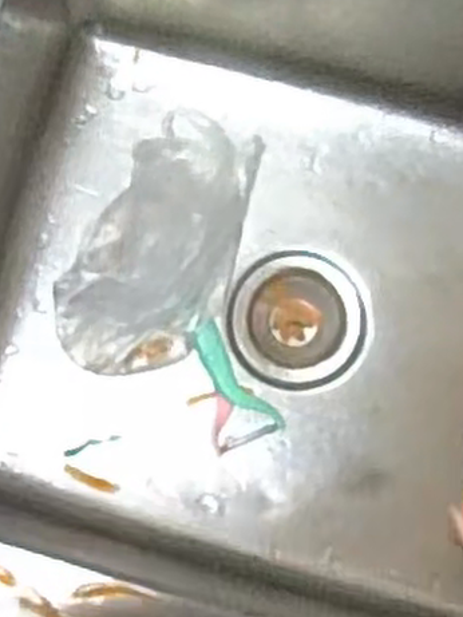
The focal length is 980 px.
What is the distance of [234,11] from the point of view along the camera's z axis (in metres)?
0.759

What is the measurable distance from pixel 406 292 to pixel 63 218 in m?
0.304

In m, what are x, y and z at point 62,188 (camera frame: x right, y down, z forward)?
(-0.149, -0.106, 0.846)

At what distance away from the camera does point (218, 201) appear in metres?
0.802

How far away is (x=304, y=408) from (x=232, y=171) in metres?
0.210

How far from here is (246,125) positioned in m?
0.849

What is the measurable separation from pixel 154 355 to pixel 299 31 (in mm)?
293

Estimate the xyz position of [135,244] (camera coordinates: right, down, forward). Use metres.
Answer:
(-0.080, -0.054, 0.816)

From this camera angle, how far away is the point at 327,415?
844 mm

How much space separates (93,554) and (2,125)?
37.0cm

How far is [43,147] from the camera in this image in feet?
2.734

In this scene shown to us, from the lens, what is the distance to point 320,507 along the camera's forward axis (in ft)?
2.717

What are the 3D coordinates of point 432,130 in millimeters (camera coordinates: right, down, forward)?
(175, -155, 856)

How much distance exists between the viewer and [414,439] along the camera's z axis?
2.758 ft

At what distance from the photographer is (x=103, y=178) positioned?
2.790ft

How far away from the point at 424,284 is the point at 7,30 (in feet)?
1.368

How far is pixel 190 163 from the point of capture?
0.801m

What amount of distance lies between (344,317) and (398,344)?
0.051 meters
